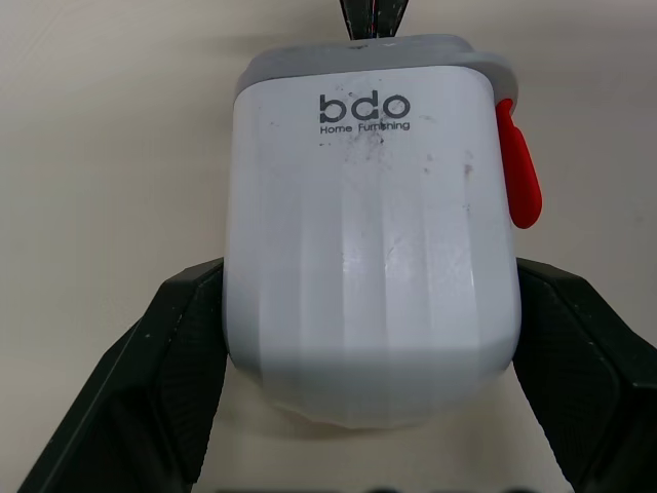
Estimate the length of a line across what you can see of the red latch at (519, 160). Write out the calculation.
Actual size ≈ 3.1 cm
Edge pixels: (510, 99), (529, 226)
Size in pixels = √((529 - 510)² + (226 - 99)²) = 128 px
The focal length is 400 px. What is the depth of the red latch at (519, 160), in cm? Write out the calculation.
Depth = focal length · actual size / size in pixels = 400 · 3.1 / 128 = 9.7 cm
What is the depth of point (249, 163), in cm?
8.3
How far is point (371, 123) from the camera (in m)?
0.079
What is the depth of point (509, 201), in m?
0.097
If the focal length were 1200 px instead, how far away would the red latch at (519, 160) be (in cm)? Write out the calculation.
Depth = focal length · actual size / size in pixels = 1200 · 3.1 / 128 = 29.1 cm
